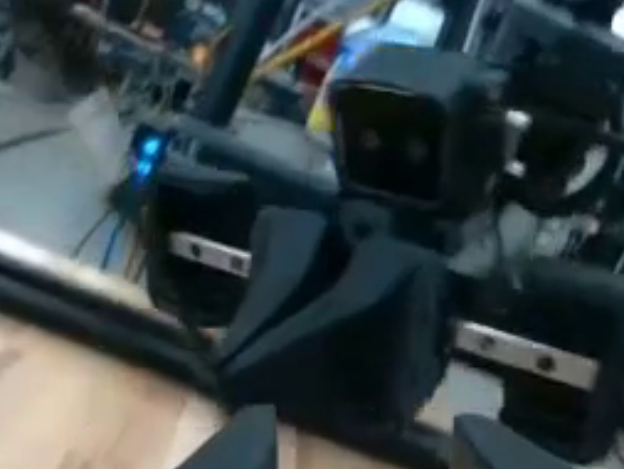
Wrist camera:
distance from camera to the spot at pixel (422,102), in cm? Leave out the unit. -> 26.5
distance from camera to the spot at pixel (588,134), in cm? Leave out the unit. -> 31.4
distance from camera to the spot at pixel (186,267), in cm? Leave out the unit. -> 32.6
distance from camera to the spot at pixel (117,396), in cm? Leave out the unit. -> 54.1
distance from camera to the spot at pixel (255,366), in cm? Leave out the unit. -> 22.3
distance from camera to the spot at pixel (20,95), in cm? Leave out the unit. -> 493.4
